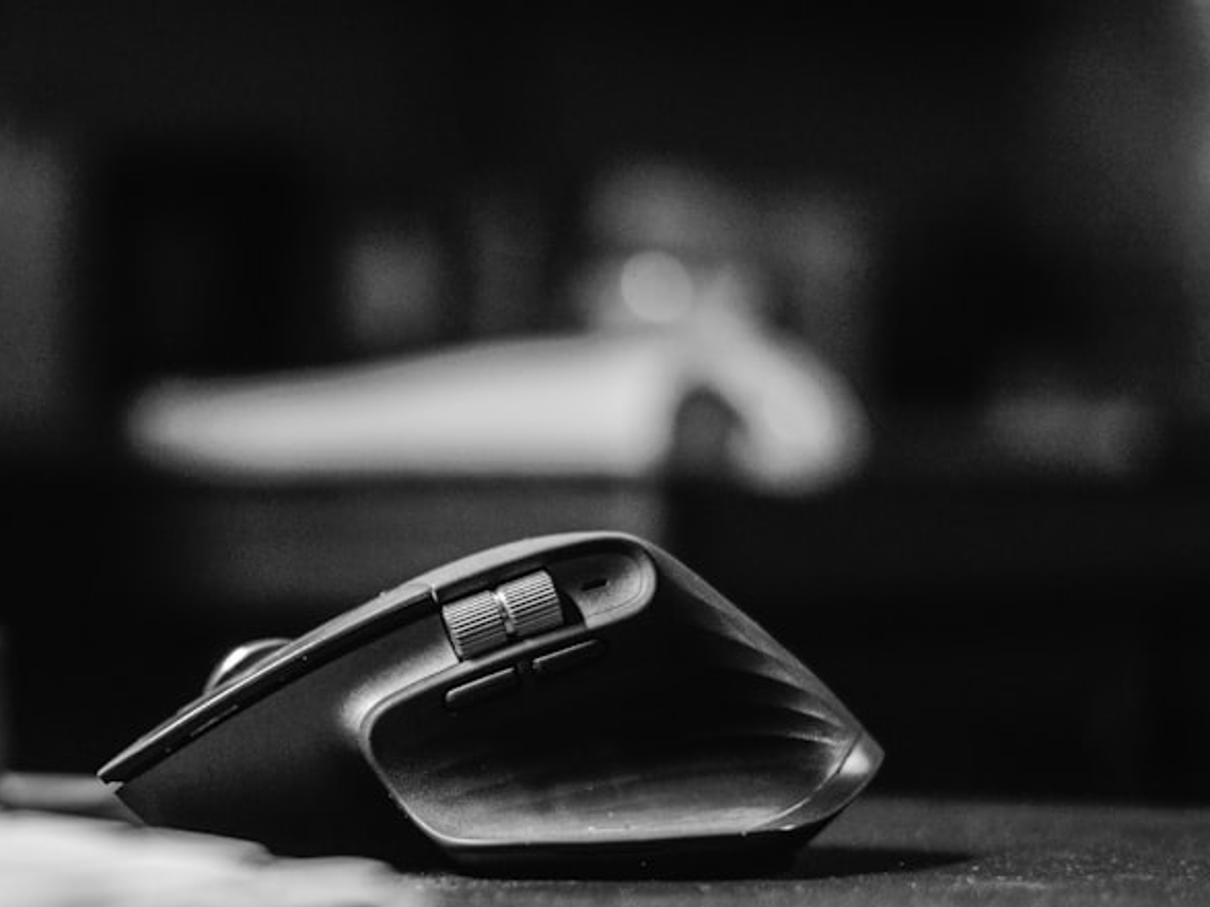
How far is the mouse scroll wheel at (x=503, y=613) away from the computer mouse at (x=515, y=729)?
0.7 inches
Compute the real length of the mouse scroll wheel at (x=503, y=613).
0.7 inches
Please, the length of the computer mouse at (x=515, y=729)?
4.5 inches
